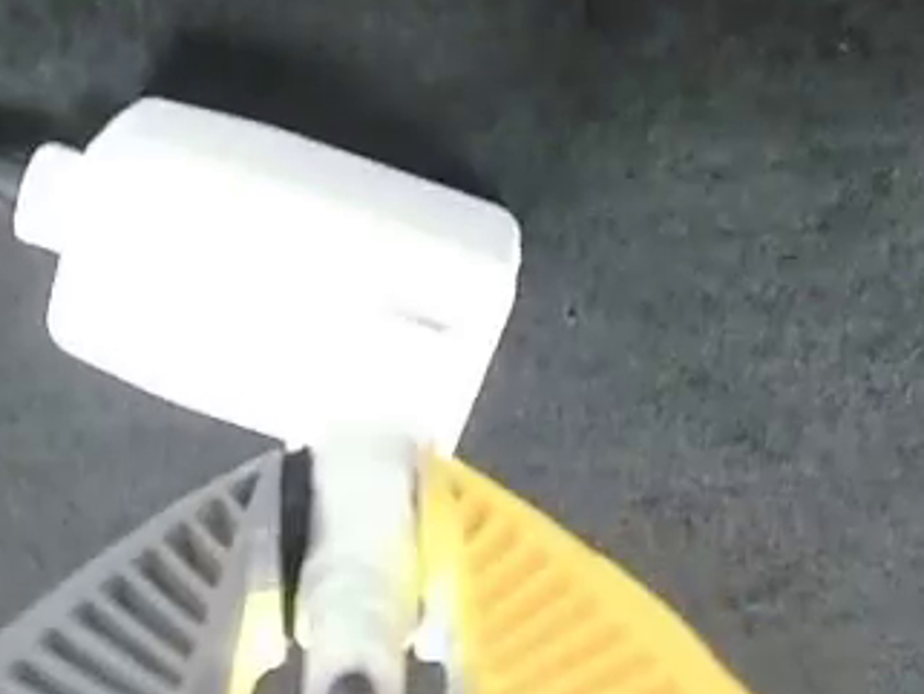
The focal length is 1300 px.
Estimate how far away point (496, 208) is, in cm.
16.2
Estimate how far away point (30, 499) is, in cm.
18.9
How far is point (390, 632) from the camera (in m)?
0.116
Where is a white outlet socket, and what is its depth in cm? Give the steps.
Location: (274, 289)
Edge pixels: (19, 193), (489, 357)
Size in pixels = sqrt((489 - 19)^2 + (357 - 193)^2) = 498 px
Real size: about 6.0 cm
Distance from the camera = focal length * real size / size in pixels = 1300 * 6.0 / 498 = 15.7 cm
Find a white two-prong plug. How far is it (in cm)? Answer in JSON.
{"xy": [355, 609], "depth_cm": 11.7}
